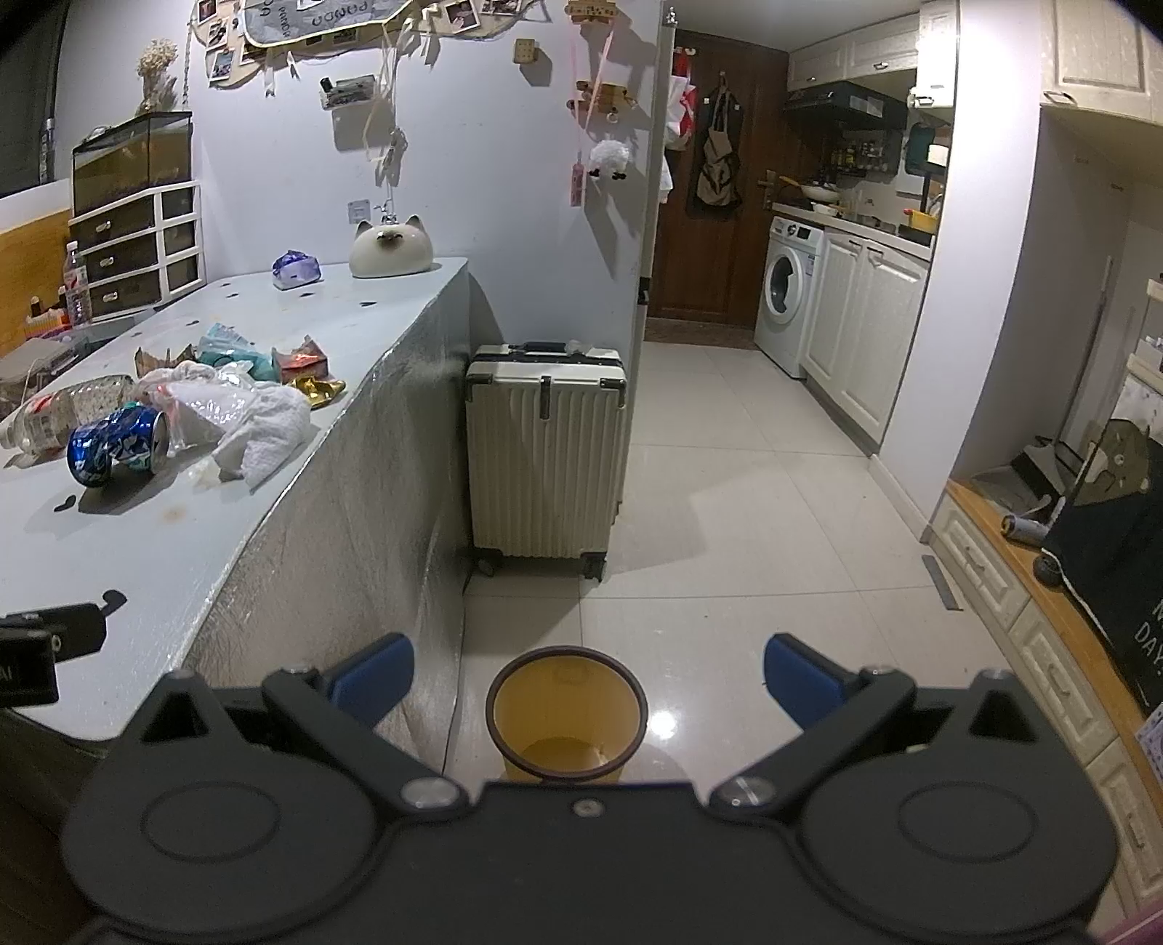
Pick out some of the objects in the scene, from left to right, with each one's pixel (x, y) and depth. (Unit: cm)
1. gold crumpled wrapper: [145, 363], 46.7 cm
2. white plastic bag: [200, 403], 39.3 cm
3. gold crumpled wrapper: [320, 393], 48.3 cm
4. white cat-shaped container: [384, 250], 93.4 cm
5. white suitcase: [547, 429], 116.6 cm
6. yellow trash bin: [573, 714], 96.8 cm
7. white plastic bag: [679, 127], 239.1 cm
8. white washing machine: [786, 299], 268.3 cm

